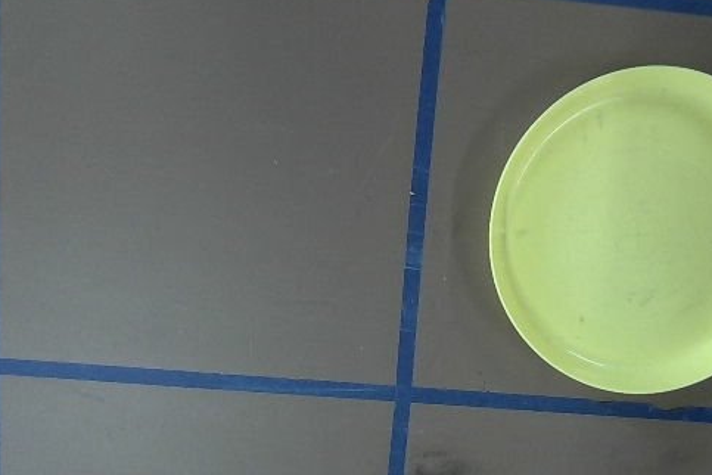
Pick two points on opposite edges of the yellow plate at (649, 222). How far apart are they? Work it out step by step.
True span ≈ 18.4 cm
Opposite edges: (647, 67), (647, 391)
Span in the image = 391 − 67 = 324 px
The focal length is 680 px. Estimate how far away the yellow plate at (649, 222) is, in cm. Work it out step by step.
Depth = focal length × true span ÷ span in the image = 680 × 18.4 ÷ 324 = 38.6 cm
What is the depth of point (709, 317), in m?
0.409
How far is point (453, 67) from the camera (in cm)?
38.2
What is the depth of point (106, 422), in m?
0.407
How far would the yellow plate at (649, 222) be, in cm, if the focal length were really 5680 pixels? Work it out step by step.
Depth = focal length × true span ÷ span in the image = 5680 × 18.4 ÷ 324 = 322.6 cm
